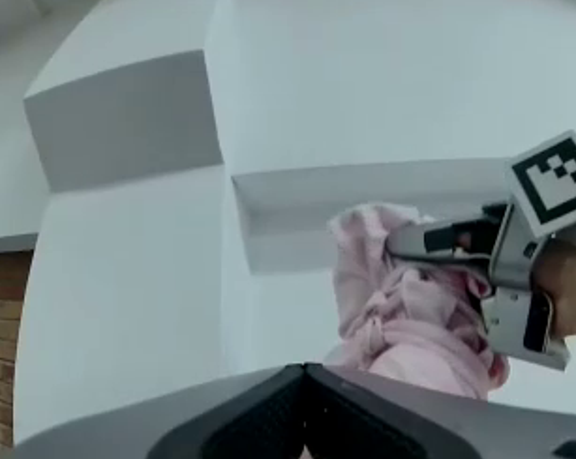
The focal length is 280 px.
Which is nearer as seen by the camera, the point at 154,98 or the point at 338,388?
the point at 338,388

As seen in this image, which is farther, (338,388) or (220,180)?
(220,180)

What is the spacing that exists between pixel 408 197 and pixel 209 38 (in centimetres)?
52.4

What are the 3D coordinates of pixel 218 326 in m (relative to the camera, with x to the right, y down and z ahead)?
(-0.094, 0.131, 0.365)

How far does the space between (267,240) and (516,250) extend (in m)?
0.498

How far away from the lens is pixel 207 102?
17.31 inches

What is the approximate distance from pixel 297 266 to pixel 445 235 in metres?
0.399

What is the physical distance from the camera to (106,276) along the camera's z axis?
0.412 metres

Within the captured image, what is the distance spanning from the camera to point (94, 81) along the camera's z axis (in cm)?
41.5

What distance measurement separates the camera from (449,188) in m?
0.588

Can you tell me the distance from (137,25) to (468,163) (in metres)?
0.742

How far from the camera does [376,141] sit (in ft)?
1.692

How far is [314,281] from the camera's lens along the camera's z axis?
1.874 feet

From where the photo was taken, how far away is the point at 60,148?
1.524 feet

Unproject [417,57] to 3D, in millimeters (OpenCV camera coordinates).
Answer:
(335, -453, 632)

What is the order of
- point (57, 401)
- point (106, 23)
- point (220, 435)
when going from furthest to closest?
point (106, 23) → point (57, 401) → point (220, 435)

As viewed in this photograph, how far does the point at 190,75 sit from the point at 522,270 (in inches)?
19.71

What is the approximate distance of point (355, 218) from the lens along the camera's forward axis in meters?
0.279

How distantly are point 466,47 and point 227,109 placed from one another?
2.337ft

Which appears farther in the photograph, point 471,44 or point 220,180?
point 471,44

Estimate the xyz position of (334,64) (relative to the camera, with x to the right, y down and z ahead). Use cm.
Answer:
(11.2, -40.2, 62.5)

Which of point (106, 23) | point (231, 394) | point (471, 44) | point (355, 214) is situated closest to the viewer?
point (231, 394)

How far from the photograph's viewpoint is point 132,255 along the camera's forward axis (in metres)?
0.423
